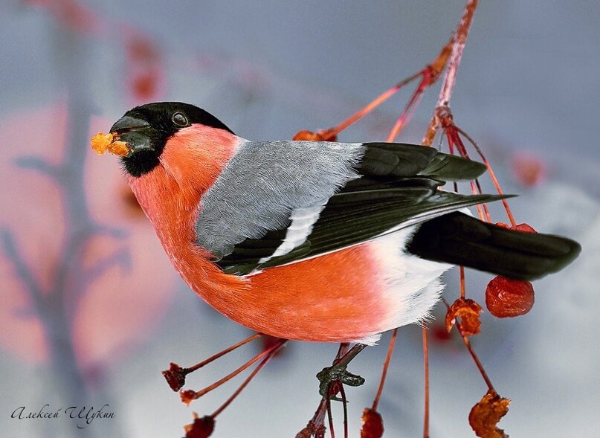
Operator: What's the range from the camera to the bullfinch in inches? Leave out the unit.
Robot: 13.1
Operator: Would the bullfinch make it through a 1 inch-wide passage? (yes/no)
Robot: no
